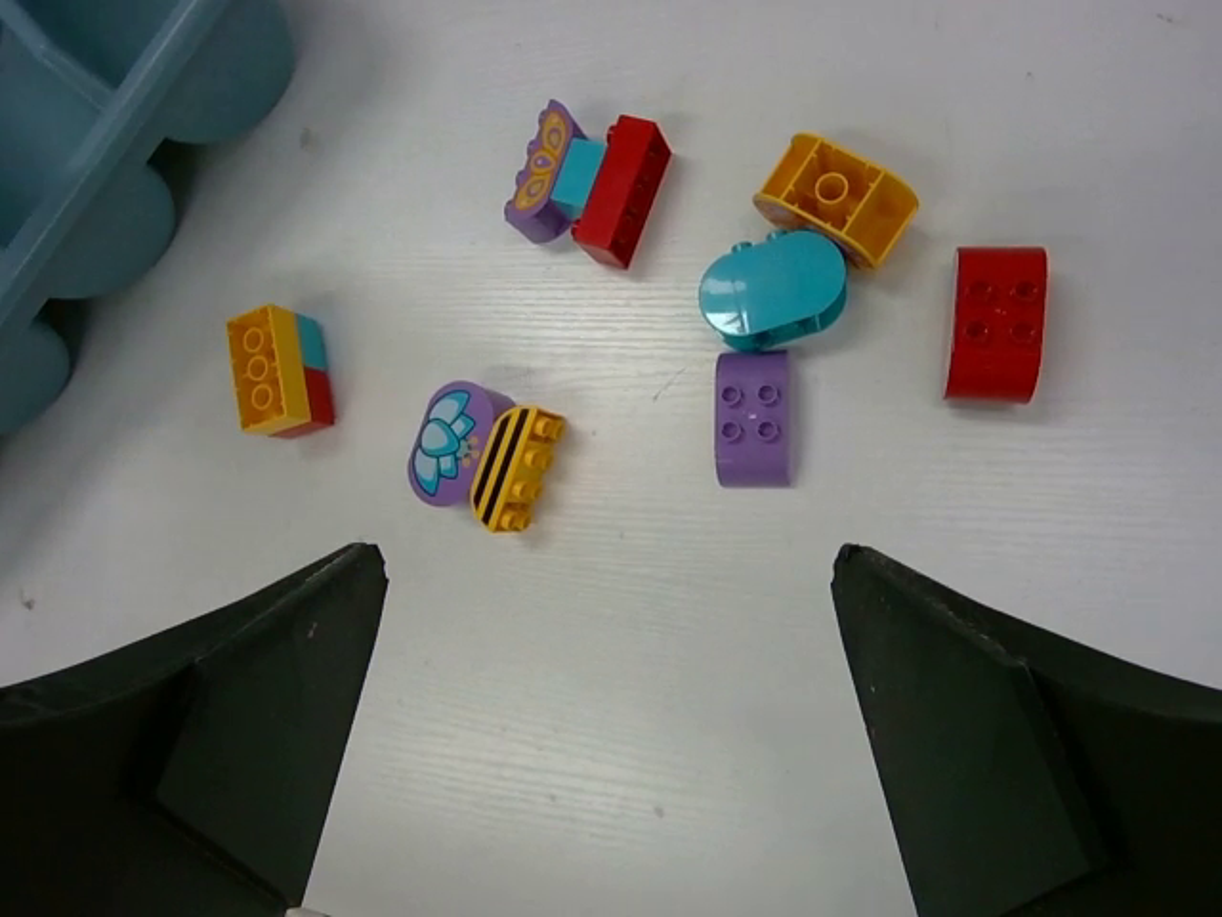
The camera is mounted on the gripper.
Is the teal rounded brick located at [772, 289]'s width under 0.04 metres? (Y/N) N
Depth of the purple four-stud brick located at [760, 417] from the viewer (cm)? About 33.0 centimetres
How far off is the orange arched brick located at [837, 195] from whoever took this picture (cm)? About 31.7 centimetres
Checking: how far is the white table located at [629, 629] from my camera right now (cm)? About 36.0 centimetres
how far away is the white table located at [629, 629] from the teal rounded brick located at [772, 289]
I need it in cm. About 17.0 centimetres
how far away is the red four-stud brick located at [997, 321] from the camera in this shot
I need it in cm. About 28.5 centimetres
